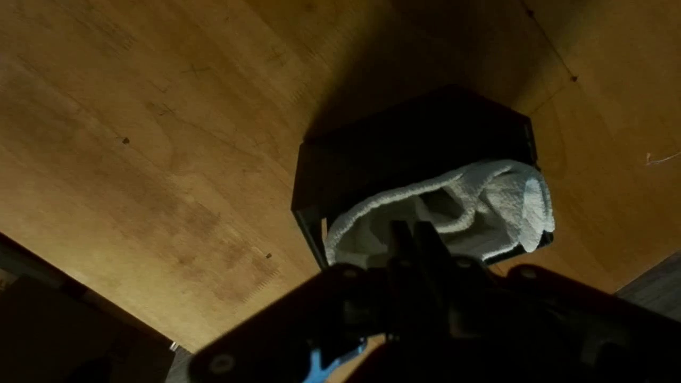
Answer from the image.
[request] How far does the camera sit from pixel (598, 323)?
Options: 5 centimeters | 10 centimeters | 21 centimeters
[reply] 10 centimeters
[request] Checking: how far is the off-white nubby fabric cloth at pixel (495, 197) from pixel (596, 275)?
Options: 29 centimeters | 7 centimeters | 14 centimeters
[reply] 29 centimeters
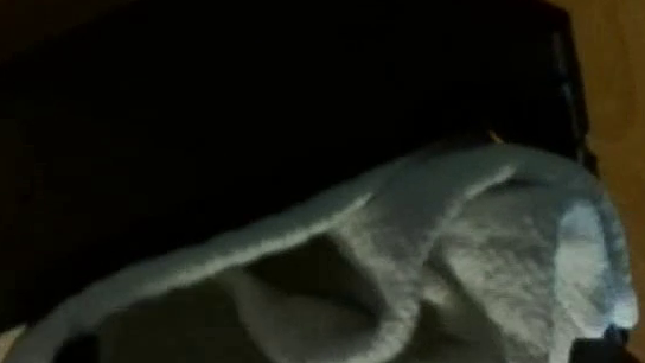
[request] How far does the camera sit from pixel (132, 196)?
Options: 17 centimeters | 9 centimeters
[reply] 17 centimeters
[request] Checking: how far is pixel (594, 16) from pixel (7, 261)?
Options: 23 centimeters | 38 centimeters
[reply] 23 centimeters
